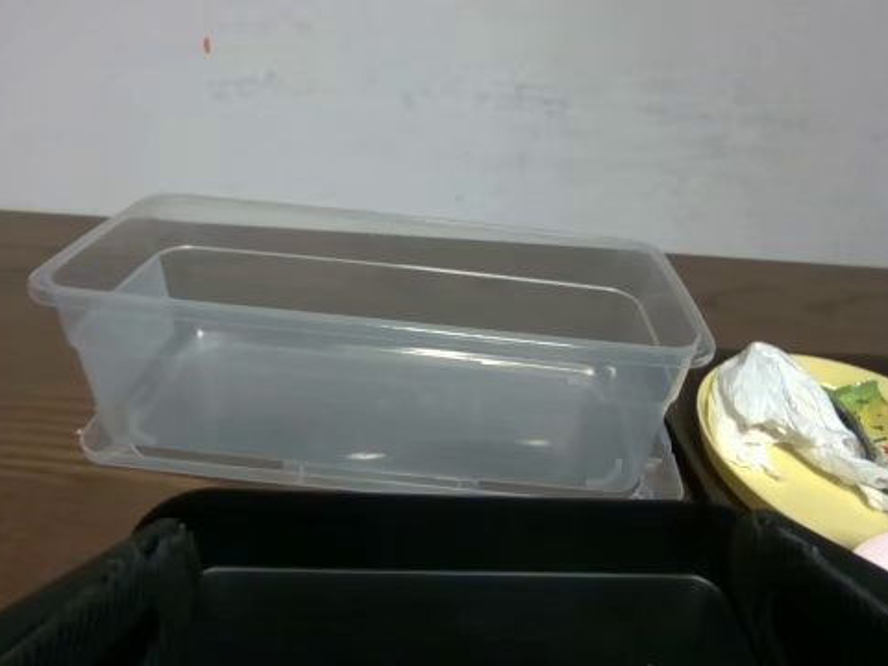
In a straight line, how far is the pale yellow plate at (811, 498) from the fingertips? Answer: 31.3 centimeters.
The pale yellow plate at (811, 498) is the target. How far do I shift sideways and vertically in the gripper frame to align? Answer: Right by 19.6 centimeters, down by 15.6 centimeters.
